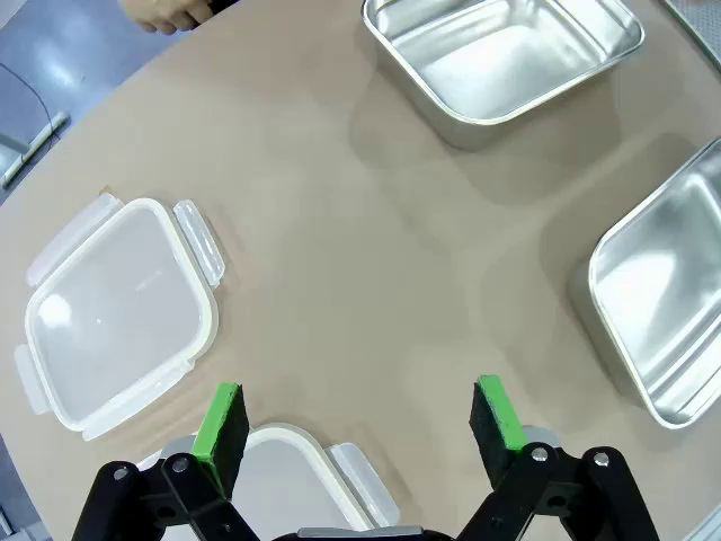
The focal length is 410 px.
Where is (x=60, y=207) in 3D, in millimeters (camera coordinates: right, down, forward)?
(-269, -61, 293)

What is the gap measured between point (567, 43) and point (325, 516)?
39.8 centimetres

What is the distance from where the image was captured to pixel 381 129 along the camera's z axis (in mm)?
268

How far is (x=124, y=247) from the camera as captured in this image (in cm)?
27.2

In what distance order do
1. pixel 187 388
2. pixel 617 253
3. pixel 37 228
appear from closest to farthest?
1. pixel 617 253
2. pixel 187 388
3. pixel 37 228

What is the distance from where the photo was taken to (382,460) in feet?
0.797

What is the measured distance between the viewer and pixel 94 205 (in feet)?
0.910

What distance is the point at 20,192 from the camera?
0.998 feet

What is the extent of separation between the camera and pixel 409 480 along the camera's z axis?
0.785 feet

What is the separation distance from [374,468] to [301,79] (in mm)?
277

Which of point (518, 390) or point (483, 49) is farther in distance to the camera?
point (483, 49)

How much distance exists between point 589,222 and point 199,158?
11.09 inches

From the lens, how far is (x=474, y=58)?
269mm

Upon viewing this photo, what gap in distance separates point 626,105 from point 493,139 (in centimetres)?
12.9

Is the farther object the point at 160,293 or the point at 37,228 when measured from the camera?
the point at 37,228

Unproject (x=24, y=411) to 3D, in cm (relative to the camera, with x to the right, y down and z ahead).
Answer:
(-32.0, 12.9, 27.8)

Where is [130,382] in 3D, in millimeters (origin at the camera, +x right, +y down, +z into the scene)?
(-168, 77, 258)

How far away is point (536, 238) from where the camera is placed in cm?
24.8

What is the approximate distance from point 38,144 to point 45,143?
0.143 ft

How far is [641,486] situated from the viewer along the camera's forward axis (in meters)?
0.218

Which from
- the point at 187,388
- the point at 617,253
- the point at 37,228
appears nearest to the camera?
the point at 617,253

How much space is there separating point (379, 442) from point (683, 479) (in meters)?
0.243
